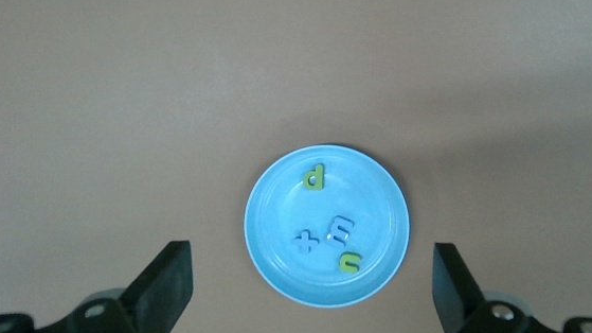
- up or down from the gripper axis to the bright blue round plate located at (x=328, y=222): down
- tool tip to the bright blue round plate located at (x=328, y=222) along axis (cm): 34.4
